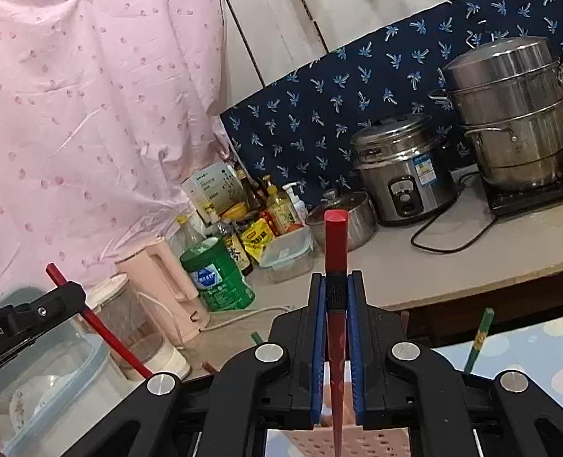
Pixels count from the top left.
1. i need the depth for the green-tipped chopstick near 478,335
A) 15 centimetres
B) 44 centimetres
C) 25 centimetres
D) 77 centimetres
C)
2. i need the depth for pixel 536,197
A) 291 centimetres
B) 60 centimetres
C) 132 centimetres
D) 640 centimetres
B)
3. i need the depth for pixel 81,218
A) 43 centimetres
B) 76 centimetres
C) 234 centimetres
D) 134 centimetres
B)
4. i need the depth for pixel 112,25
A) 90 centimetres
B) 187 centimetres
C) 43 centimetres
A)
